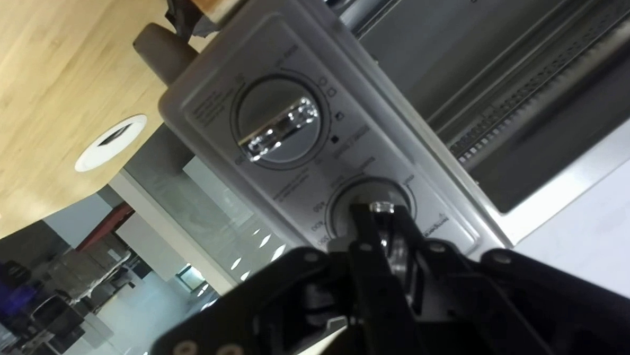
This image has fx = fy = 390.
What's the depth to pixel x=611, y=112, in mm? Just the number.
206
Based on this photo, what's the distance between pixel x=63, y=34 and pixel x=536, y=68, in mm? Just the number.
312
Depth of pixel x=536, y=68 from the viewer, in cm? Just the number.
29.1
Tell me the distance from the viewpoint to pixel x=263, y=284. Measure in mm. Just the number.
106
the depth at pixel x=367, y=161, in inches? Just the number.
6.9
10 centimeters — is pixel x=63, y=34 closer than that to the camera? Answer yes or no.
no
